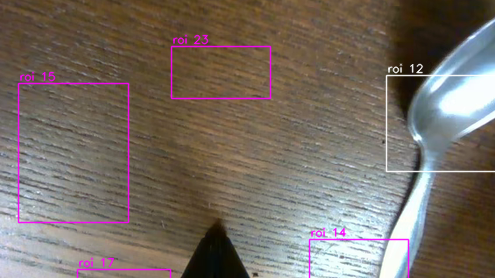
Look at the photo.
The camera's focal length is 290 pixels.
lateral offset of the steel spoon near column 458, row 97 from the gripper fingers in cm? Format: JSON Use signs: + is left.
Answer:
{"left_cm": -6}
